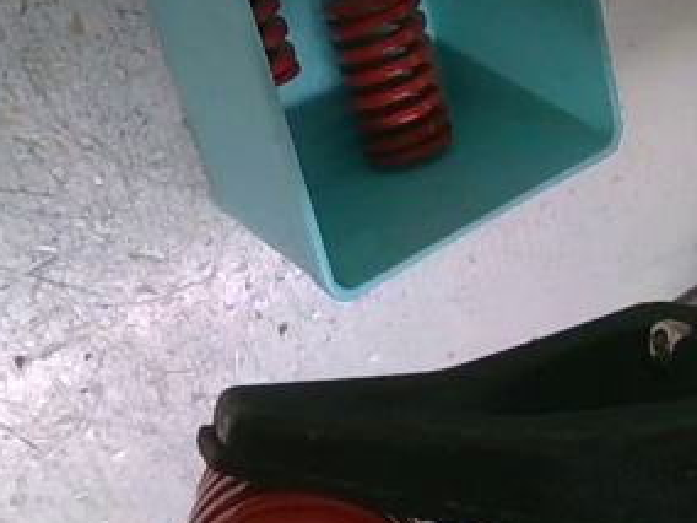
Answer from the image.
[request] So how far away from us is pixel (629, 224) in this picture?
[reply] 15.9 in
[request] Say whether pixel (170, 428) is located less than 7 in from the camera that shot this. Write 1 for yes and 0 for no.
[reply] 0
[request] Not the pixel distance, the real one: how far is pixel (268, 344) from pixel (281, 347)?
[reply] 0.2 in
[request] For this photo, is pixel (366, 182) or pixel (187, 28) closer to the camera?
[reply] Pixel (187, 28)
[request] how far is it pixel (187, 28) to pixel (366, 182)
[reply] 3.2 in
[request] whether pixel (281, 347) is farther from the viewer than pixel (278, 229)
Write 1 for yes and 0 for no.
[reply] 1
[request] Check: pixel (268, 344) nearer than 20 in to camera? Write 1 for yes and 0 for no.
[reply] 1
